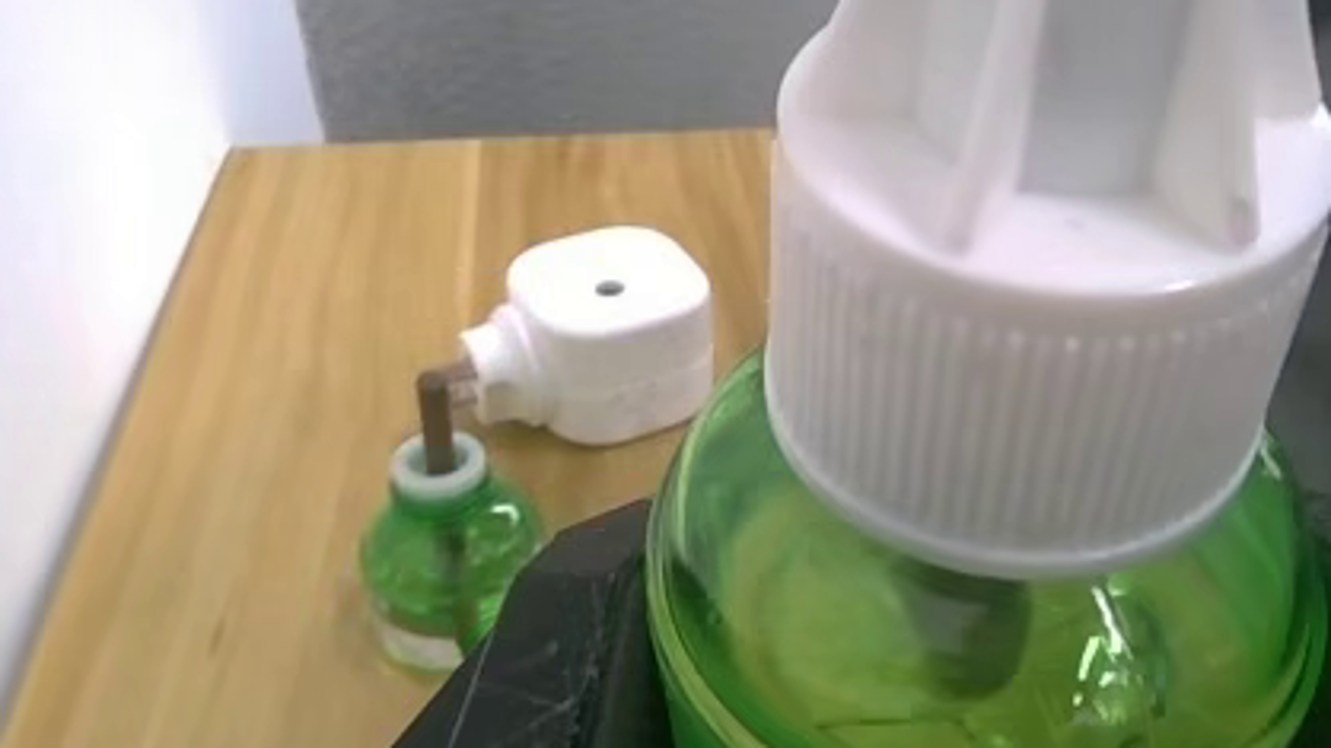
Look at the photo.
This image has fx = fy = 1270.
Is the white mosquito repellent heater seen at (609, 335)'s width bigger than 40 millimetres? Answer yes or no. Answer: Yes
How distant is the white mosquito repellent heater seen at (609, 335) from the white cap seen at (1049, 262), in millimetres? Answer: About 297 millimetres
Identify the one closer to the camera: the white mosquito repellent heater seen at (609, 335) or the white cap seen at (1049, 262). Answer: The white cap
